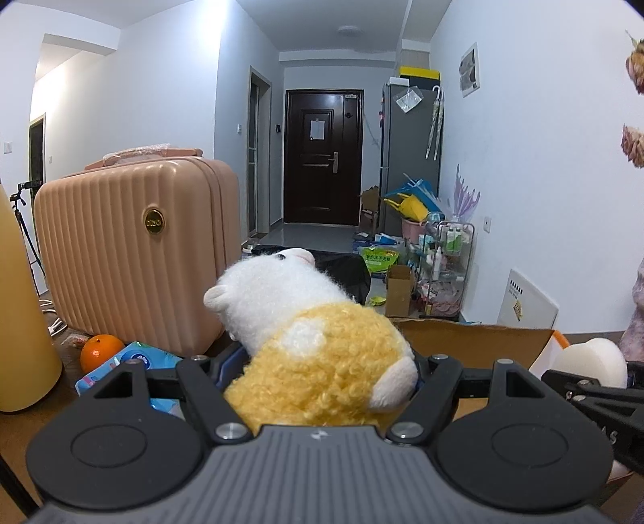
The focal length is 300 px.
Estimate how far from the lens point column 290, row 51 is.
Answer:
about 3.51 meters
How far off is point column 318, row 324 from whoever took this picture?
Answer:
about 0.10 meters
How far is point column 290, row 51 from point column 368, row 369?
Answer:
about 4.69 meters
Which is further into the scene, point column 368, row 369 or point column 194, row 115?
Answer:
point column 194, row 115
